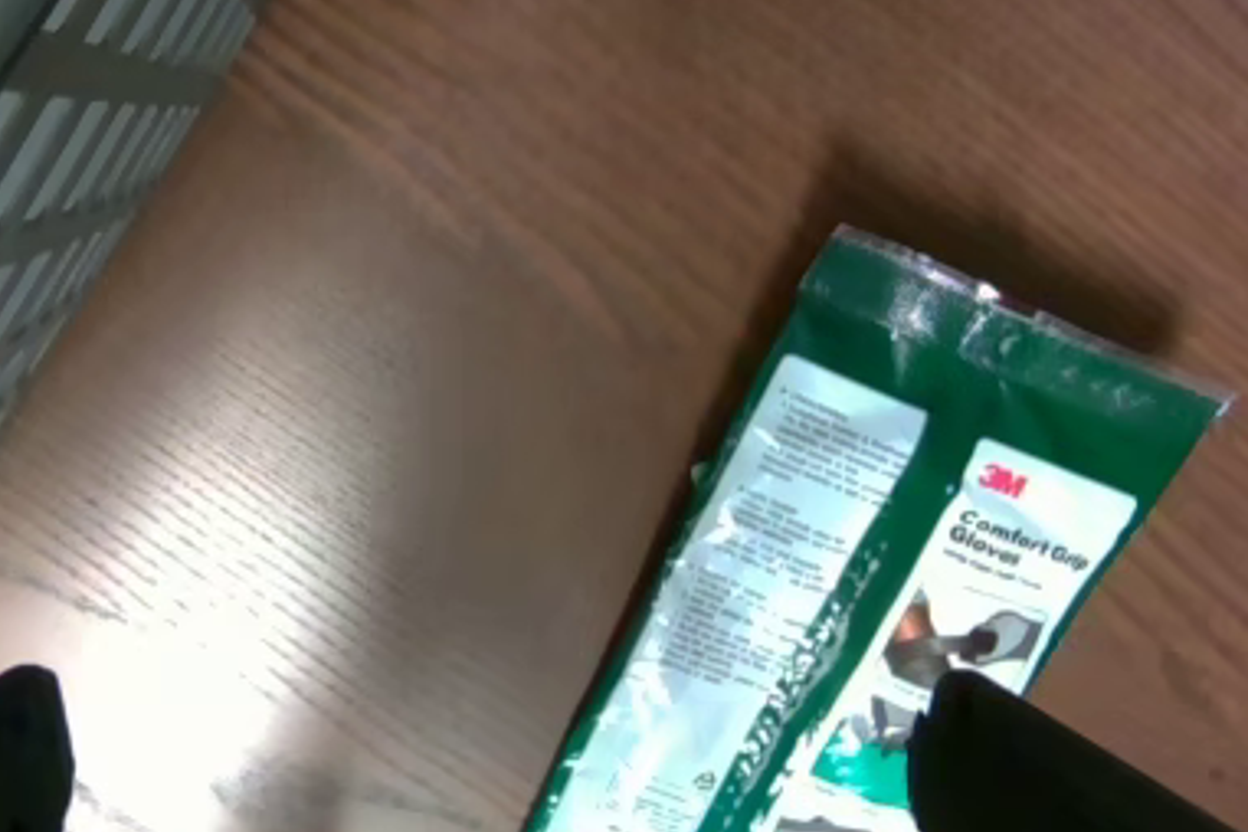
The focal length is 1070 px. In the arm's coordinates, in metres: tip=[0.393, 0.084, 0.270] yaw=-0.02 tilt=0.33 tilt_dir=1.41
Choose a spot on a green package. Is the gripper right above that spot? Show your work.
Green package: at (958, 443)
Spot straight below the gripper: (442, 342)
Error right in the picture ≈ 0.166 m
Error up in the picture ≈ -0.028 m
Picture right, in the arm's axes = (cos(yaw), sin(yaw)) = (cos(-0.02), sin(-0.02)) = (1.000, -0.020)
Picture up, in the arm's axes = (-sin(yaw), cos(yaw)) = (0.020, 1.000)
Move = error right × picture right + error up × picture up = 0.166 × (1.000, -0.020) + (-0.028) × (0.020, 1.000) = (0.165, -0.031) m
Target = tip + move = (0.393, 0.084) + (0.165, -0.031) = (0.558, 0.053) m
Distance to move = √(0.165² + (-0.031)²) = 0.168 m
Lined up (within 0.02 m)? 0.168 ≥ 0.02, so no
